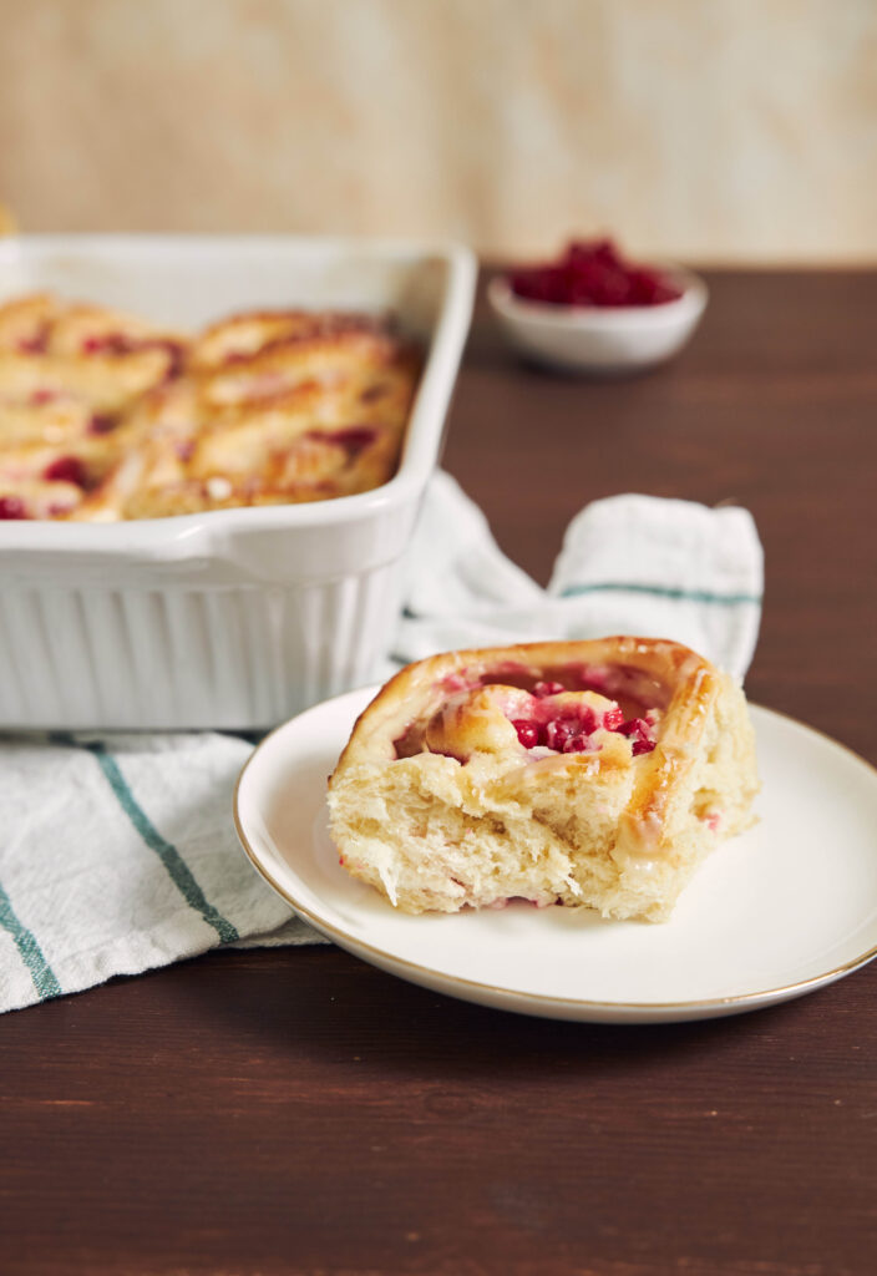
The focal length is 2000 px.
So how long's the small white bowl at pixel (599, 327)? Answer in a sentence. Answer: Taking its longest dimension, the small white bowl at pixel (599, 327) measures about 0.078 m.
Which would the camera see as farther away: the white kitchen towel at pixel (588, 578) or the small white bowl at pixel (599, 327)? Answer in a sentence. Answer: Of the white kitchen towel at pixel (588, 578) and the small white bowl at pixel (599, 327), the camera is farther from the small white bowl.
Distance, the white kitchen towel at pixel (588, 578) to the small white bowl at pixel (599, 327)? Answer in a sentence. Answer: Taking depth into account, the white kitchen towel at pixel (588, 578) and the small white bowl at pixel (599, 327) are 0.194 m apart.
